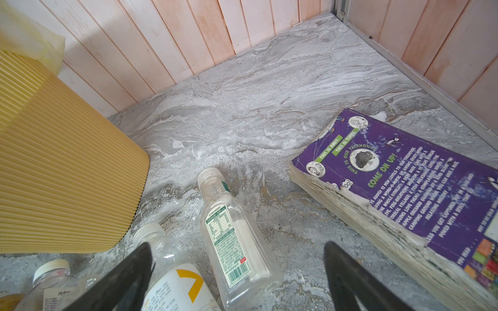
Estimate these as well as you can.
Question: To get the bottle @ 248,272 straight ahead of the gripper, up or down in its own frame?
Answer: down

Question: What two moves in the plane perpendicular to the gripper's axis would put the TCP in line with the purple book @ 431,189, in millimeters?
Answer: 196 millimeters right and 21 millimeters down

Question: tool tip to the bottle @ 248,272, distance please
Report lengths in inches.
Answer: approximately 3.3 inches

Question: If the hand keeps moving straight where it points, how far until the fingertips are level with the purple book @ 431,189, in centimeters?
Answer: approximately 7.5 centimeters

